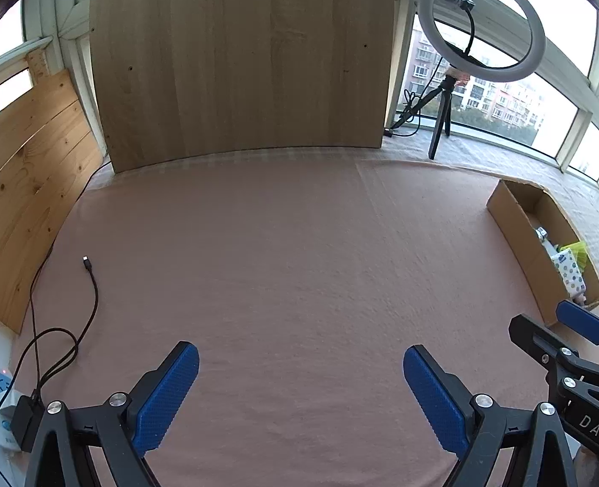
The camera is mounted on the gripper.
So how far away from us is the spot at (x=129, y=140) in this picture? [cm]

40.0 centimetres, roughly.

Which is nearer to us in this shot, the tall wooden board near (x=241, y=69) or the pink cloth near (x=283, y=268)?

That would be the pink cloth.

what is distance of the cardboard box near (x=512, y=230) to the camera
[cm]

32.0 centimetres from the camera.

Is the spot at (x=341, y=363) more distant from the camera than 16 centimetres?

Yes.

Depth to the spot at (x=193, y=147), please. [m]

About 0.439 metres from the camera.

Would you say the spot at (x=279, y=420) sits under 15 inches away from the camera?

Yes.

